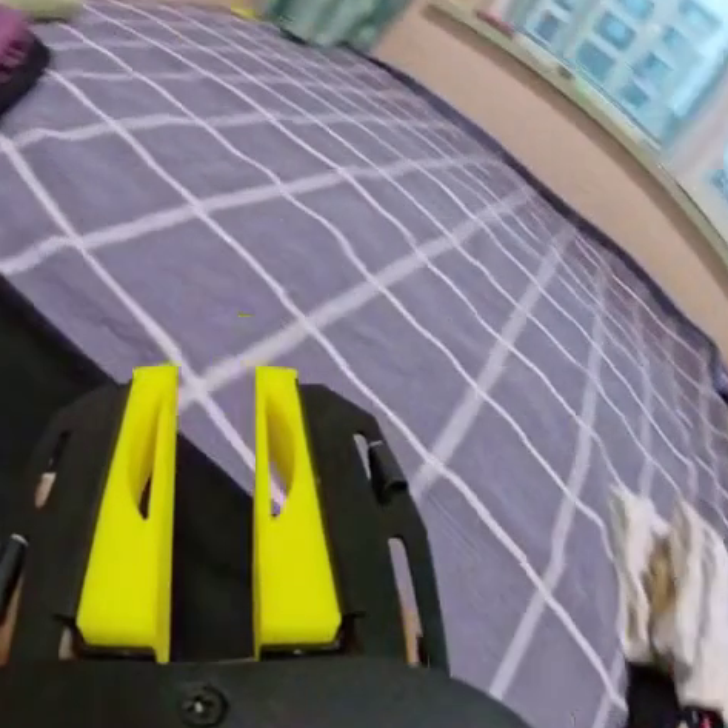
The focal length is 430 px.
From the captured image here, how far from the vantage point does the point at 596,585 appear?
1.462 feet

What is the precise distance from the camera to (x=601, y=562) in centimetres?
47.2

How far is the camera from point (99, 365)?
26.8 cm

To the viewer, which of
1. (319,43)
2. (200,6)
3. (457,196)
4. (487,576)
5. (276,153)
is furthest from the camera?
(319,43)

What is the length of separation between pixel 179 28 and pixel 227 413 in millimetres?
1078

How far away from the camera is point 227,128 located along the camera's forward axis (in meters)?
0.573

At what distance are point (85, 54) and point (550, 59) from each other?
61.20 inches

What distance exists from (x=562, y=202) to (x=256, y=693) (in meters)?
1.644

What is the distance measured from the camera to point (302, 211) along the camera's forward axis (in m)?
0.535

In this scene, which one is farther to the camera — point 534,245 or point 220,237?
point 534,245

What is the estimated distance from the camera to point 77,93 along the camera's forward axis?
437 millimetres

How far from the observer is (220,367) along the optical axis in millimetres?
332

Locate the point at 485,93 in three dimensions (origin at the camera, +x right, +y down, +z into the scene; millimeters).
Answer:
(484, -934, 1381)

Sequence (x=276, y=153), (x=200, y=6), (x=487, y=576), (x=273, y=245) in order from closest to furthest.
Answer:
(x=487, y=576), (x=273, y=245), (x=276, y=153), (x=200, y=6)

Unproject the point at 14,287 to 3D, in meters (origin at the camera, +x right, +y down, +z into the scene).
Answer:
(-0.263, -0.063, 0.255)

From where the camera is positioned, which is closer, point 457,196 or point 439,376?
point 439,376

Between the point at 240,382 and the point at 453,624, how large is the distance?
0.863 feet

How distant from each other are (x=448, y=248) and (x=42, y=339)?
2.068ft

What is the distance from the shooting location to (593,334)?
897mm

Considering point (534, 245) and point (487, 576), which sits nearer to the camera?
point (487, 576)

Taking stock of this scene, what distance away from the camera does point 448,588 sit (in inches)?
13.26

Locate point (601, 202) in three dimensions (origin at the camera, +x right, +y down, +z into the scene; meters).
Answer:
(0.843, -0.535, 1.374)

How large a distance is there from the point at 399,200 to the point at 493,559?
0.569 m
